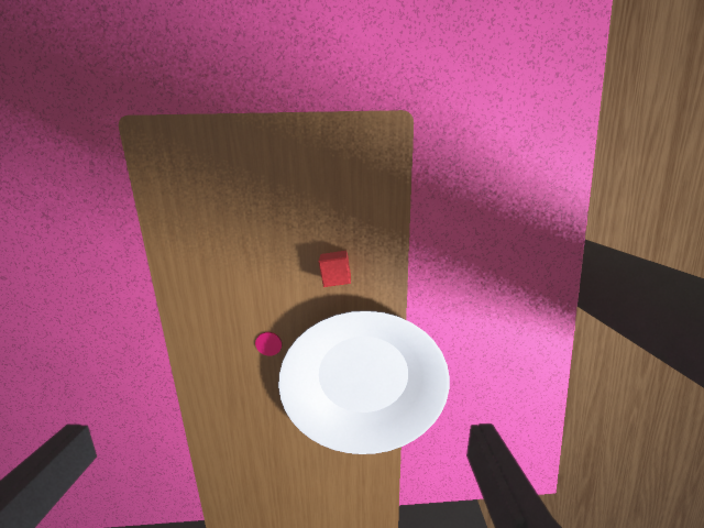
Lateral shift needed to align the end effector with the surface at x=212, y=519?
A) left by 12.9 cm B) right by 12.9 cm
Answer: A
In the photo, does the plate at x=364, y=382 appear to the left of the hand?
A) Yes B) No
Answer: B
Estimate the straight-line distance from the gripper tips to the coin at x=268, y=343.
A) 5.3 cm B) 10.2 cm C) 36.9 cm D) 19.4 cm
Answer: D
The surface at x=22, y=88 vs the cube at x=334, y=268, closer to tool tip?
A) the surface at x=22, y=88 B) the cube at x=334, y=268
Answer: B
